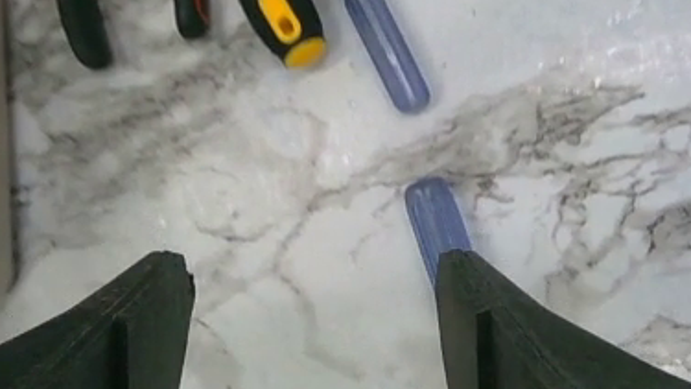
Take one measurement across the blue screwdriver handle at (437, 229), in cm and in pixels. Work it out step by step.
True span ≈ 1.9 cm
Opposite edges: (416, 237), (464, 221)
Span in pixels = √((464 − 416)² + (237 − 221)²) = 51 px
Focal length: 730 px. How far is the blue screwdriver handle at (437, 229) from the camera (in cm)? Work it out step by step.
Depth = focal length × true span / span in pixels = 730 × 1.9 / 51 = 27.2 cm
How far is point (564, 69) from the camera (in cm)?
27.6
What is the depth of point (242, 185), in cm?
30.5
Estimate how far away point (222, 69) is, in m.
0.308
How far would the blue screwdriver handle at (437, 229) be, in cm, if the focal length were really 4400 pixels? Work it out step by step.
Depth = focal length × true span / span in pixels = 4400 × 1.9 / 51 = 163.9 cm
